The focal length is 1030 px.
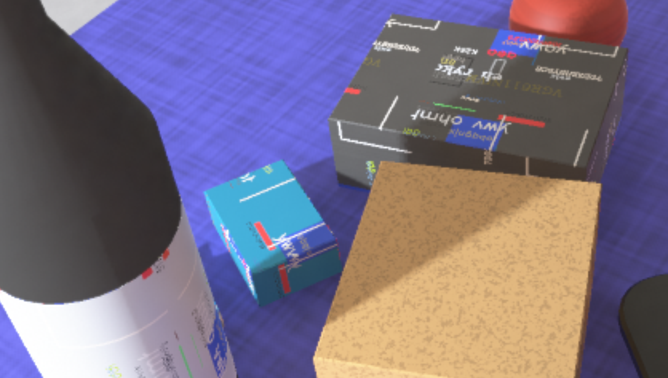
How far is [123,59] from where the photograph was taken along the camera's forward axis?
0.708 meters

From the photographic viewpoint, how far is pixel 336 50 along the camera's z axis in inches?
27.05

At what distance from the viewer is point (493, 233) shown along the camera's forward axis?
1.531 feet

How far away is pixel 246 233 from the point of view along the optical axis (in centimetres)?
54.0

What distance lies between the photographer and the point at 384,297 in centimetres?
44.8

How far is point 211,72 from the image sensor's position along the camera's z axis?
0.686 m

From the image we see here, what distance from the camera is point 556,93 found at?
0.550m

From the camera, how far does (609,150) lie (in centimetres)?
58.5

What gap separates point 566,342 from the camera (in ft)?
1.378
